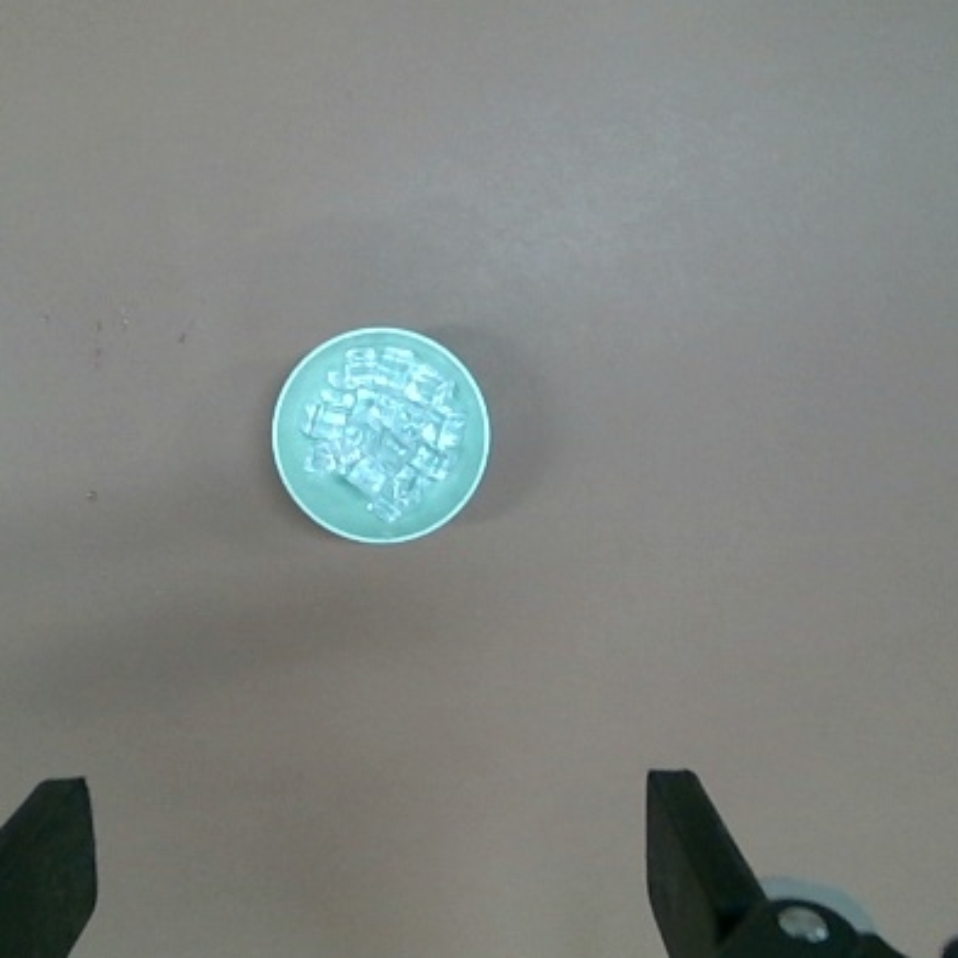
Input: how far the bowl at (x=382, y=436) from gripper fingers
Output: around 17.7 inches
